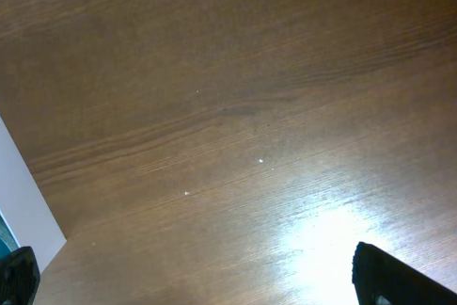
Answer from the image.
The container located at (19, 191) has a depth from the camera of thirty-two centimetres.
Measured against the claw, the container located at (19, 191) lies left.
